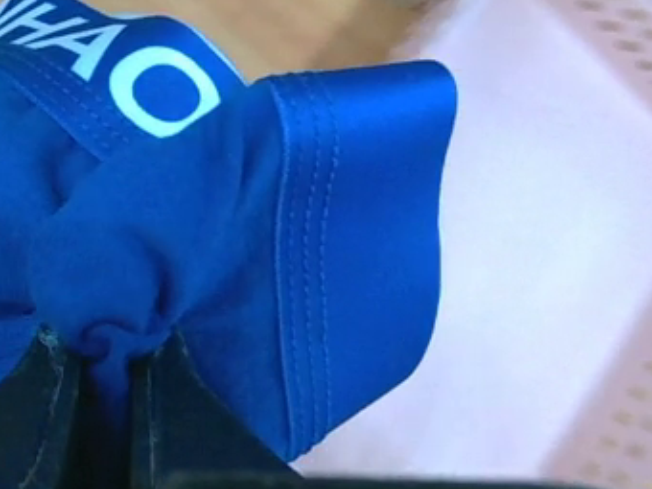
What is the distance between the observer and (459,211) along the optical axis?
0.419 metres

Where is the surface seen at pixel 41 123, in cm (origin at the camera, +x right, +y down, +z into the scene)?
(-4.8, -2.1, 13.4)

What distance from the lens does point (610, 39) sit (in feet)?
1.461

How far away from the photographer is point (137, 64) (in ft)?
0.462

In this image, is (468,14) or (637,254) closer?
(468,14)

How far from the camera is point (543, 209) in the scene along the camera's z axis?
1.446 feet

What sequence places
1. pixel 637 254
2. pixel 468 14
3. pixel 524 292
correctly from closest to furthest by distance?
1. pixel 468 14
2. pixel 524 292
3. pixel 637 254

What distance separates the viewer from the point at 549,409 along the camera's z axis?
43.5 cm

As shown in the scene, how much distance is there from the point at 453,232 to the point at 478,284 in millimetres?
28

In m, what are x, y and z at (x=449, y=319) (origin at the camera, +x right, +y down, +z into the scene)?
(0.056, 0.035, 0.413)

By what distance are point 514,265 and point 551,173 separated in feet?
0.170

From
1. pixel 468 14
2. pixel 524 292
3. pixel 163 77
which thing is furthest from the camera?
pixel 524 292

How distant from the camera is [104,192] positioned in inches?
4.77

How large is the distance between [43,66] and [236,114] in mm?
36

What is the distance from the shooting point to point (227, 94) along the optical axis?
0.471ft

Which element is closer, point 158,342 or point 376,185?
point 158,342

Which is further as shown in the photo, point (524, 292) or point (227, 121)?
point (524, 292)

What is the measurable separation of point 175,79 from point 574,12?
0.344 meters

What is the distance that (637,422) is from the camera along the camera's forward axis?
41.9cm

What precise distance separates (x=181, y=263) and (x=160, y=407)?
33 mm

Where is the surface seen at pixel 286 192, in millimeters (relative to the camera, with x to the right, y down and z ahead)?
(-7, -8, 134)

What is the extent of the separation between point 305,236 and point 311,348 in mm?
20

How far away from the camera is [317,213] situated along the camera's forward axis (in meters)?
0.140
